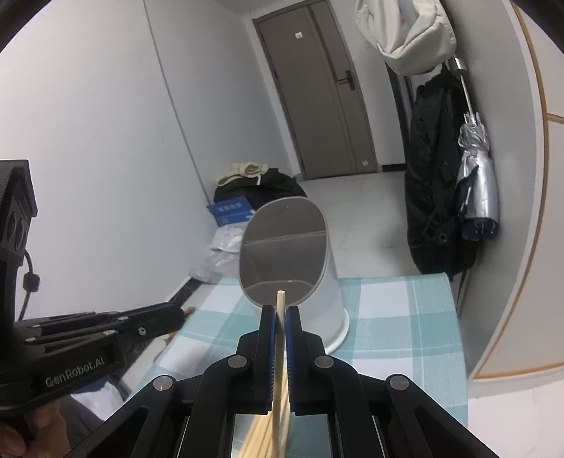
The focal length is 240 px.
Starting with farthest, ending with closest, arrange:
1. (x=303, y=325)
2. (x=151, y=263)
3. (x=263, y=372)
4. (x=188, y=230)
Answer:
(x=188, y=230)
(x=151, y=263)
(x=303, y=325)
(x=263, y=372)

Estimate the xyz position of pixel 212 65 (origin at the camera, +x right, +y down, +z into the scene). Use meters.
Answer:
(-0.535, -1.301, 1.529)

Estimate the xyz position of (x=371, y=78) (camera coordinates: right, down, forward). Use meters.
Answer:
(0.850, -1.477, 1.898)

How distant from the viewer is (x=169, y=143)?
1201 millimetres

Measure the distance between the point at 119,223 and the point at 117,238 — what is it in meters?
0.07

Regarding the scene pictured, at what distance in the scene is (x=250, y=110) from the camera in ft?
6.51

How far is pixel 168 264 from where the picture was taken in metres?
1.16

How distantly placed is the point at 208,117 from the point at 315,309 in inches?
63.78

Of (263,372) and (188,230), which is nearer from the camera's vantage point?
(263,372)

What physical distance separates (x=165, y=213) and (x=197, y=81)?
3.222 feet

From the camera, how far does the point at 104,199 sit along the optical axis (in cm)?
86.1

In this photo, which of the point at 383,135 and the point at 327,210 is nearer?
the point at 327,210

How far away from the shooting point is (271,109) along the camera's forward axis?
92.02 inches

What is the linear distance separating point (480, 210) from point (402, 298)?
20.3cm

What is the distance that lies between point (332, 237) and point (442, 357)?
1213 millimetres

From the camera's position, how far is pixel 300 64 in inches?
81.99

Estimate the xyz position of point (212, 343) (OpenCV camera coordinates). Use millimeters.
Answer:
(-111, 180, 341)

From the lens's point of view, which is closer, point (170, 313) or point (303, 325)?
point (170, 313)

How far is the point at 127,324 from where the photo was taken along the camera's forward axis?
0.380 ft

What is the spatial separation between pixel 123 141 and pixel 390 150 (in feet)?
7.48

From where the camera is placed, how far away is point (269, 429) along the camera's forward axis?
0.631 ft

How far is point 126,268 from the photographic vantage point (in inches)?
36.95

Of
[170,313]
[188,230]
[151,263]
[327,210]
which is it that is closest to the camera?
[170,313]
